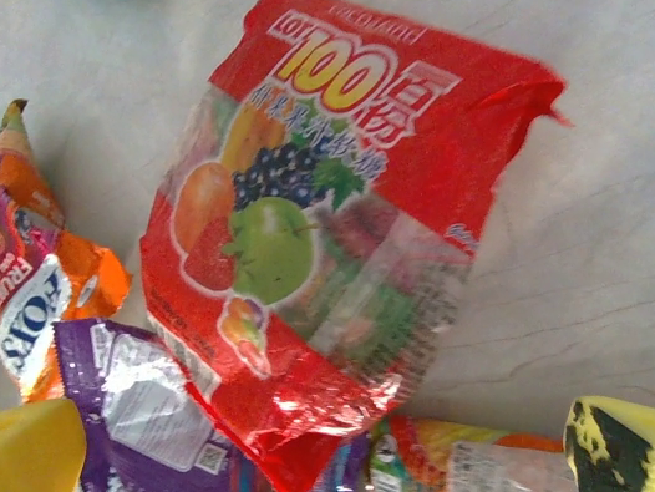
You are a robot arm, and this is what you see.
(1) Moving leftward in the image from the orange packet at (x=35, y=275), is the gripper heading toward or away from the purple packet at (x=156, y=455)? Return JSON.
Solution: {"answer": "away from"}
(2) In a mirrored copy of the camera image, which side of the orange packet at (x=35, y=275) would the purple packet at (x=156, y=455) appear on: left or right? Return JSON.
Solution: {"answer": "left"}
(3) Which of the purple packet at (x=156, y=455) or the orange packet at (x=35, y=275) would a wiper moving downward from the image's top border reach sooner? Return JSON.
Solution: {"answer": "the orange packet"}
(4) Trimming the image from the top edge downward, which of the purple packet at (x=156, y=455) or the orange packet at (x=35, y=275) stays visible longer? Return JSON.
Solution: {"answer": "the purple packet"}
